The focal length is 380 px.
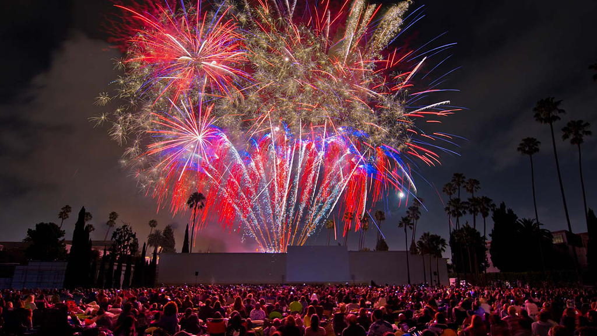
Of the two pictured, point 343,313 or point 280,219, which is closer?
point 343,313

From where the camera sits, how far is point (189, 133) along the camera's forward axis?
28.9m

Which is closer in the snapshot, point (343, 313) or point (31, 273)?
point (343, 313)

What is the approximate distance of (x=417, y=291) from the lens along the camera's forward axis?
27.3 m

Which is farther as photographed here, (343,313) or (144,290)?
(144,290)

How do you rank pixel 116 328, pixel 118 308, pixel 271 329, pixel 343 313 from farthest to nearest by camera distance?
pixel 118 308 > pixel 343 313 > pixel 271 329 > pixel 116 328

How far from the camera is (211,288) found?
32500 millimetres

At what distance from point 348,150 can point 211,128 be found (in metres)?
11.1

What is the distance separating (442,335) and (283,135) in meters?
26.1

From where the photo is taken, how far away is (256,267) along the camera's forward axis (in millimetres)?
54938

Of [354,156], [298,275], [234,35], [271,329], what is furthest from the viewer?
[298,275]

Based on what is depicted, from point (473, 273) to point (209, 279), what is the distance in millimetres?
53124

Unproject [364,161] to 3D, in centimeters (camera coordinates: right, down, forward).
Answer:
(536, -50, 3091)

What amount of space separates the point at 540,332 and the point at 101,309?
11.2 m

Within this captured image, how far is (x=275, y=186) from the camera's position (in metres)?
33.6

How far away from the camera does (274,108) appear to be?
1145 inches

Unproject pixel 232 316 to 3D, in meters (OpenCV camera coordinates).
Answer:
(-1.45, 3.26, 8.30)

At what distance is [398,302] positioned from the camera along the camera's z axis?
1808 centimetres

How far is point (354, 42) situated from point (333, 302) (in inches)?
652

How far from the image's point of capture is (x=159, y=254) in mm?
59969

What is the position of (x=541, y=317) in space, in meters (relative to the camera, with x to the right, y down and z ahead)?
(5.42, 3.34, 8.44)

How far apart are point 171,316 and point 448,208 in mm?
71508

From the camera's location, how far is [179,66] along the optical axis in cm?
2503
